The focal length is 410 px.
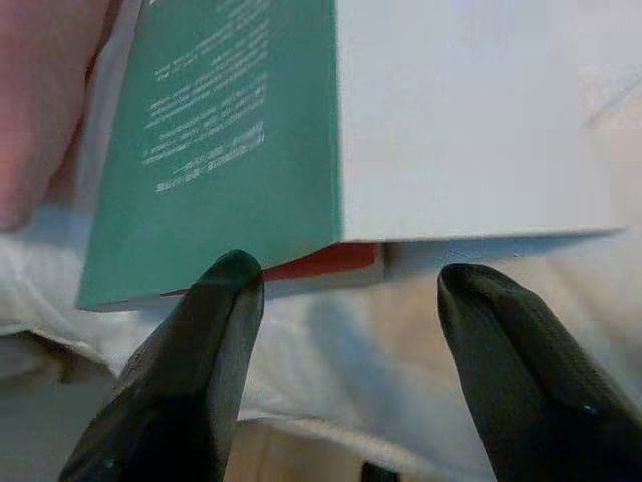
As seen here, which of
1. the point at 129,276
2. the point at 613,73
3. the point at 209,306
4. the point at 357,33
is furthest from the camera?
the point at 129,276

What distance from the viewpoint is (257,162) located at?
0.461 feet

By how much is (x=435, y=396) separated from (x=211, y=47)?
0.162 m

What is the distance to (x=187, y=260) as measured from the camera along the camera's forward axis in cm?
15.8

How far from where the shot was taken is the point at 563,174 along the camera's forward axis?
0.107 m

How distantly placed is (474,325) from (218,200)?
0.335 ft

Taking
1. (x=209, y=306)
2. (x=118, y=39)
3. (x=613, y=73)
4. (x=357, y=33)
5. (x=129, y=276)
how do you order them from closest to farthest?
(x=209, y=306)
(x=613, y=73)
(x=357, y=33)
(x=129, y=276)
(x=118, y=39)

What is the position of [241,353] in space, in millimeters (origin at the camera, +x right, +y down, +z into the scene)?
(-16, 23, 84)

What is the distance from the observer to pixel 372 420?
142mm

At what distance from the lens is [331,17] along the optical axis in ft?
0.450

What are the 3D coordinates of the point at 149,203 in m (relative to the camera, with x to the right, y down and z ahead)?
(-0.076, -0.017, 0.183)

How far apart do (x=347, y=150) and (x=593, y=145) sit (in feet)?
0.214

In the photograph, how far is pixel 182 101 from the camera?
0.184 m

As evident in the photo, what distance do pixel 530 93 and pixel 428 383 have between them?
8.9 centimetres

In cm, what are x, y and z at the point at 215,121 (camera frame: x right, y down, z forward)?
(-4.2, -4.8, 16.4)

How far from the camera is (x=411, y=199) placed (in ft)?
0.374

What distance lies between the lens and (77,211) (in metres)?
0.237

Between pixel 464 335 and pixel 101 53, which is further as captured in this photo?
pixel 101 53

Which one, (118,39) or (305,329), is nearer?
(305,329)

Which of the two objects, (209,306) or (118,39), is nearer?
(209,306)

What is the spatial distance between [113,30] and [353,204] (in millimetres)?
243

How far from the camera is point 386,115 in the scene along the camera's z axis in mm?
124
